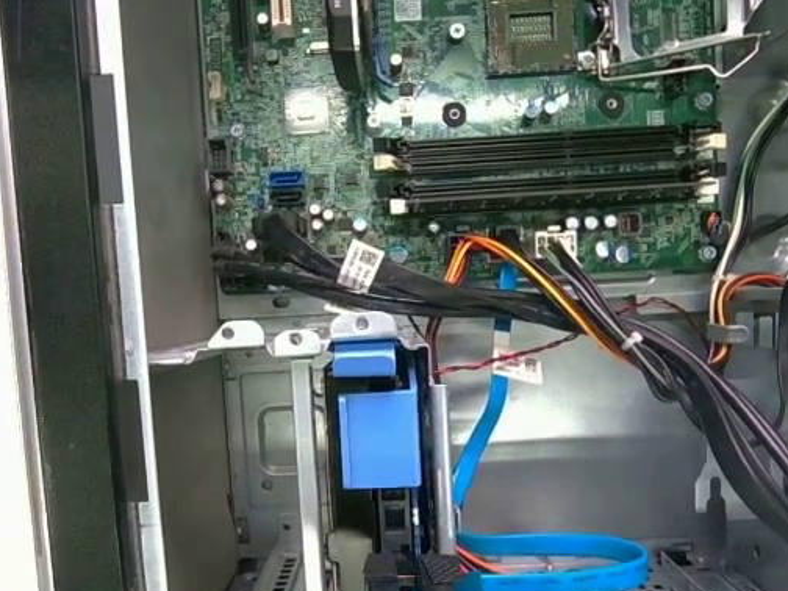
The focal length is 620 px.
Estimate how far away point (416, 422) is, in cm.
17.0
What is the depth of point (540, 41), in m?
0.30
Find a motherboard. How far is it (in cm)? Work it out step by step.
Pixel: (405, 107)
Edges: (207, 118), (716, 118)
Apparent span = 716 − 207 = 509 px
Physical span ≈ 24.7 cm
Depth = focal length × physical span ÷ apparent span = 620 × 24.7 ÷ 509 = 30.1 cm
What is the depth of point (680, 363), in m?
0.24
